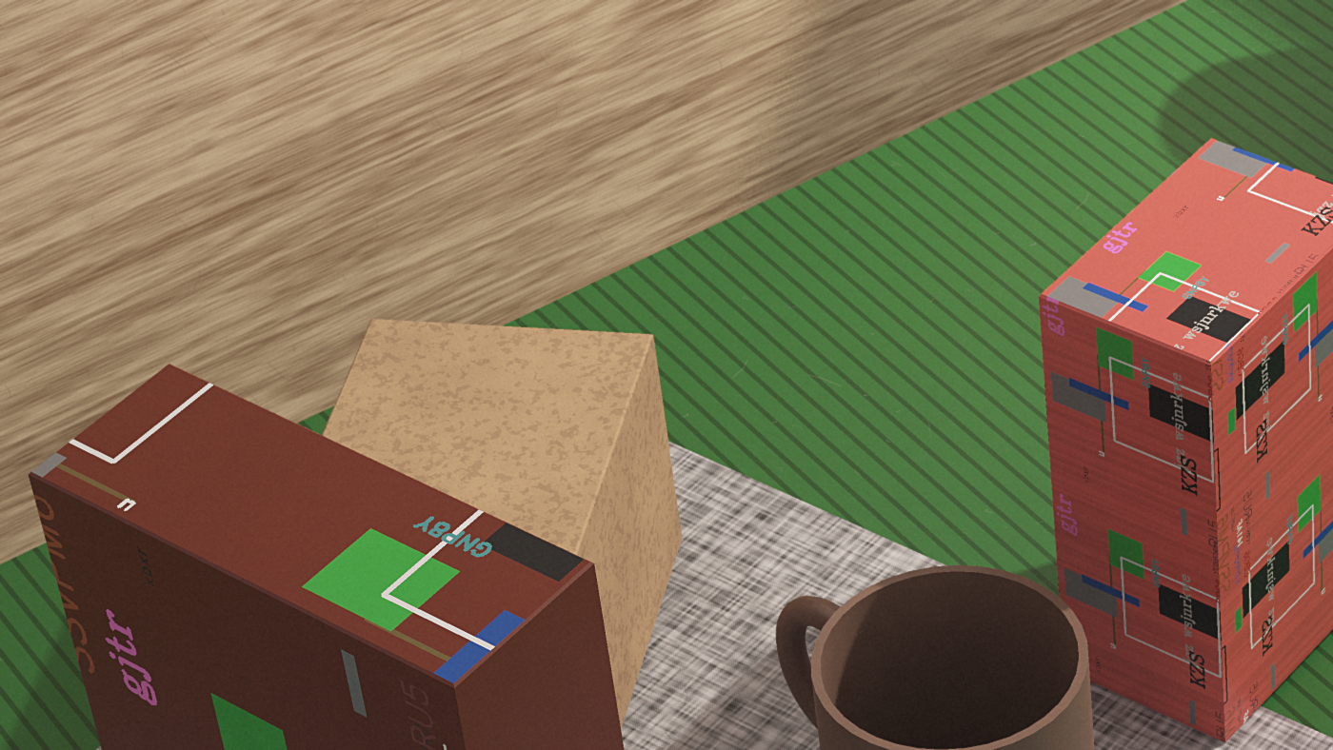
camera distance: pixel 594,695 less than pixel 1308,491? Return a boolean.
True
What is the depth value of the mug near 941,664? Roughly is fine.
5 ft
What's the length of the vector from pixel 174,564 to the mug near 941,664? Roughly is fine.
1 ft
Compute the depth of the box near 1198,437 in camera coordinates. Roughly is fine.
4 ft
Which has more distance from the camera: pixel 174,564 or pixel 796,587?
Pixel 796,587
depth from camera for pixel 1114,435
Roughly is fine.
5 ft
